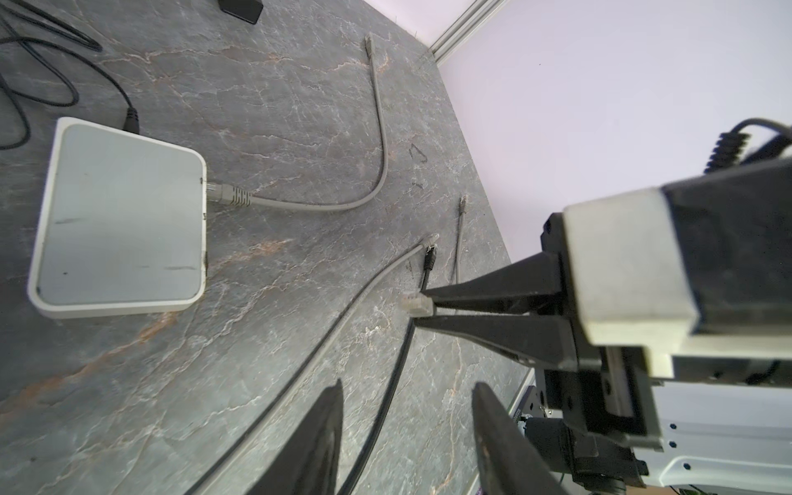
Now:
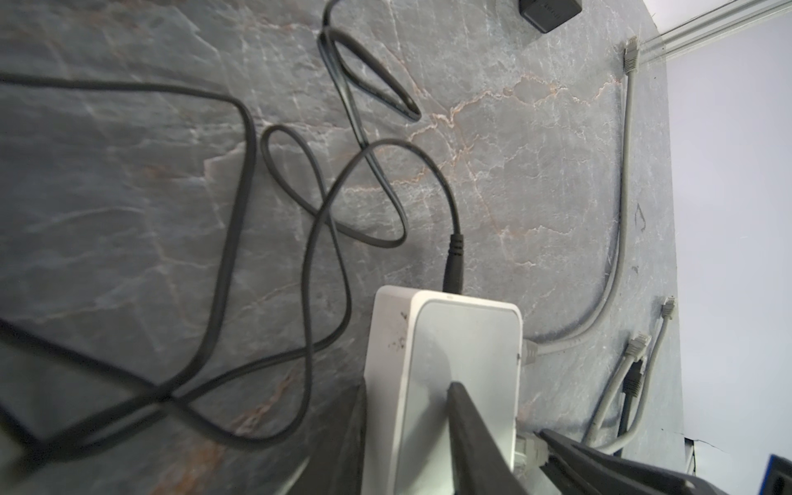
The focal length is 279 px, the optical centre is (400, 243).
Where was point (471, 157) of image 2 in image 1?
[175, 82]
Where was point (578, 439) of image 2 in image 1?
[354, 282]
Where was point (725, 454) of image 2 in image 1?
hidden
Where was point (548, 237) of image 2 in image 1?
[284, 144]
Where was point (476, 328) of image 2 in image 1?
[142, 144]
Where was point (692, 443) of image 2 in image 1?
hidden
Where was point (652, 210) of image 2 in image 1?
[435, 151]
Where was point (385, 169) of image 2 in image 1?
[73, 74]
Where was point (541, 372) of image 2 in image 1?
[291, 226]
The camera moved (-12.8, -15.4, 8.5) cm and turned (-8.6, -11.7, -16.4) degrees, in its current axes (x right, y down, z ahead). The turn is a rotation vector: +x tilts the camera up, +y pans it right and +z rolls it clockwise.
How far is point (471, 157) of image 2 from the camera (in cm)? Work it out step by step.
Match in image 1: (175, 82)
Lens distortion: small, but non-square pixels can throw off triangulation
Estimated depth ≈ 14.6 cm
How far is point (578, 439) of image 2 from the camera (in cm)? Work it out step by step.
Match in image 1: (354, 282)
Lens distortion: small, but non-square pixels can throw off triangulation
Estimated depth ≈ 21.5 cm
